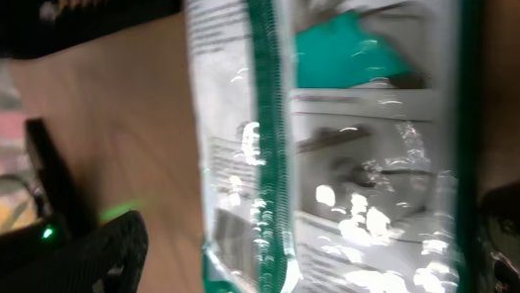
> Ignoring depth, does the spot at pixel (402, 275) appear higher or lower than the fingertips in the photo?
lower
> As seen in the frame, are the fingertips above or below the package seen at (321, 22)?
below
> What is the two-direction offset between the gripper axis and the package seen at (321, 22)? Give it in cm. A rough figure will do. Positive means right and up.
(1, 6)
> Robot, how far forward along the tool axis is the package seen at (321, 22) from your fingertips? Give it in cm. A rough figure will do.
4
